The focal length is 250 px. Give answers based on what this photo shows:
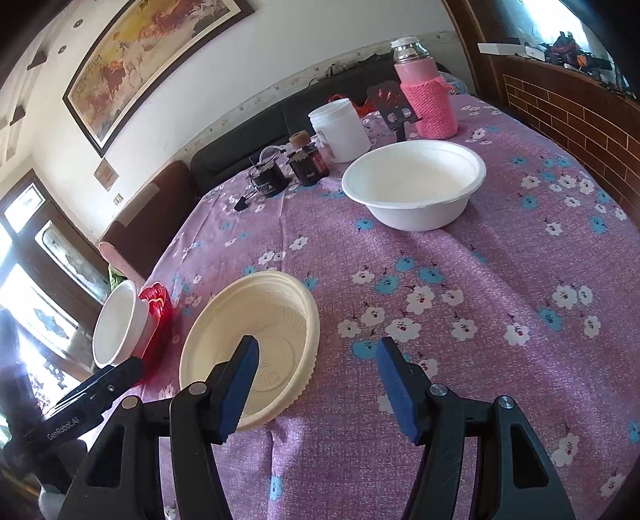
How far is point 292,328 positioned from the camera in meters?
0.23

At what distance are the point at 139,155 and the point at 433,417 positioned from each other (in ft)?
8.35

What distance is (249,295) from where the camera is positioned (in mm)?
244

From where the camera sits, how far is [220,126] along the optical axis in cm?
150.2

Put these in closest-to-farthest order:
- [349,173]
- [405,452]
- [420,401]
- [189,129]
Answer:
1. [420,401]
2. [405,452]
3. [349,173]
4. [189,129]

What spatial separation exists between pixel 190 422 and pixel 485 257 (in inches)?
9.14

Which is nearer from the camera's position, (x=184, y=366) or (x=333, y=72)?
(x=184, y=366)

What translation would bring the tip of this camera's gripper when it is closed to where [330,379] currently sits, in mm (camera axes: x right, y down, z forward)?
(10, 45, 54)

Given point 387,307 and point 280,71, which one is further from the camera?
point 280,71

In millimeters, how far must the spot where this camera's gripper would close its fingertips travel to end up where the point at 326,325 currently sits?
93

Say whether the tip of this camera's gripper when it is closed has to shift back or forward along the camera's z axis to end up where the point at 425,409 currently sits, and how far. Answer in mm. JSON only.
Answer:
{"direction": "back", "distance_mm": 63}

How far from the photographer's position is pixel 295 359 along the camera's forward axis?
0.695 feet

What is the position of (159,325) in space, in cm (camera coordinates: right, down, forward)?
(-21.8, 6.8, 28.6)

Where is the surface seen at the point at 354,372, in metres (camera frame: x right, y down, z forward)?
(0.030, 0.074, 0.180)

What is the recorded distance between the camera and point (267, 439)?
16.9cm

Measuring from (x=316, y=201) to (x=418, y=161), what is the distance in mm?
163

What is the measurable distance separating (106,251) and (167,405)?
1599mm

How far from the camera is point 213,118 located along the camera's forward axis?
1455 millimetres

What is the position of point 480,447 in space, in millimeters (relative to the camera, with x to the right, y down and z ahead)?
(56, 58, 54)

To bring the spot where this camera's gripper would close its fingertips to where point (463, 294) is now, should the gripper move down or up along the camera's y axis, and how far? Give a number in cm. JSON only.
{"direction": "up", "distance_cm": 2.2}

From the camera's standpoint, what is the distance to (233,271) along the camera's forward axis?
0.36 metres

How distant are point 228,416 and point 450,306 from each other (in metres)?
0.17

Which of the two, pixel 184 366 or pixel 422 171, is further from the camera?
pixel 422 171

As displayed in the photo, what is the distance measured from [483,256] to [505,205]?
0.08m

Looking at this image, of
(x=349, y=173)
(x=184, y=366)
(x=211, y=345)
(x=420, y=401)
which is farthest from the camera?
(x=349, y=173)

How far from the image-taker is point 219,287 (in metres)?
0.35

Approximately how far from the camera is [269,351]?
0.749ft
